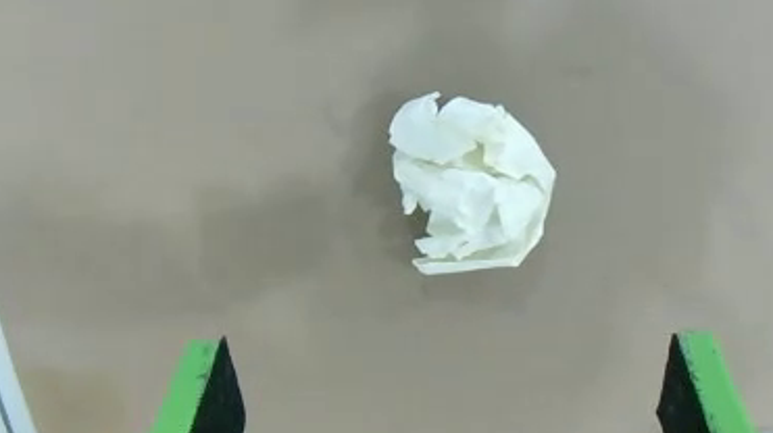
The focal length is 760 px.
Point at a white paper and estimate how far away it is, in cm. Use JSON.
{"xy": [469, 165], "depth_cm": 20.2}
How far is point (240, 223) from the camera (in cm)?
22.8
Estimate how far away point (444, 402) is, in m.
0.240
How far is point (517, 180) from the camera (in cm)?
20.2
